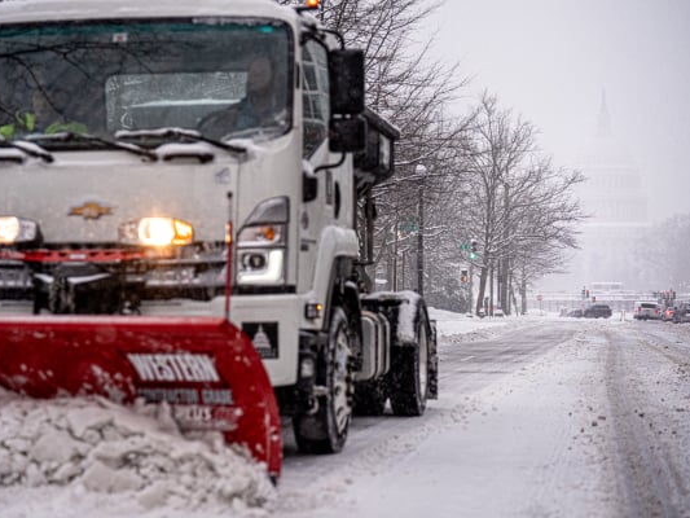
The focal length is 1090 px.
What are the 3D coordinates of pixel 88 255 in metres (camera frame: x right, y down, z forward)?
(-1.46, -0.02, 6.20)

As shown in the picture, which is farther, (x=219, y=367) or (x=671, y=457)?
(x=671, y=457)

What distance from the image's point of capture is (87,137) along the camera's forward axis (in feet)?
21.4

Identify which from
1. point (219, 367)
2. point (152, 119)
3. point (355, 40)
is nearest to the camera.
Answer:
point (219, 367)

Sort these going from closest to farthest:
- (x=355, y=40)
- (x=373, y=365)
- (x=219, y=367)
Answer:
(x=219, y=367), (x=373, y=365), (x=355, y=40)

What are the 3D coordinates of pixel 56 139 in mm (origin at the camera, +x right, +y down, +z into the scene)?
(-1754, -728, 6619)

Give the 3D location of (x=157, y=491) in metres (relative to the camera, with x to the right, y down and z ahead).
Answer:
(-0.94, 1.16, 5.45)

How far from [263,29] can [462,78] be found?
69.0 feet

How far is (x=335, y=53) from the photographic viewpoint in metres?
7.17

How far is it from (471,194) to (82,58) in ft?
163

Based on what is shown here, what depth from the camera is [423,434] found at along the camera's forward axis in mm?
9189

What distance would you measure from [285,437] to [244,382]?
3.39m

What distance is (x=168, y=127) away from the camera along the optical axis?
22.1ft

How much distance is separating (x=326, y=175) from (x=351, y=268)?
1.07 m

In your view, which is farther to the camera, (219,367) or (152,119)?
(152,119)

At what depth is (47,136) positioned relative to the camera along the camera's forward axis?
21.8ft

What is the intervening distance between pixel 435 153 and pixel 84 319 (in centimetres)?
2343

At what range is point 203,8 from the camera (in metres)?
6.93

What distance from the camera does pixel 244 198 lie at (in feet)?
20.9

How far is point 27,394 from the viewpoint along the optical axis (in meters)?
5.97

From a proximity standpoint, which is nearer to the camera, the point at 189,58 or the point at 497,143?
the point at 189,58

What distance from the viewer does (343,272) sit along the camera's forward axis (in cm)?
797

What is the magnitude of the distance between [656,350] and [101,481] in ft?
76.4
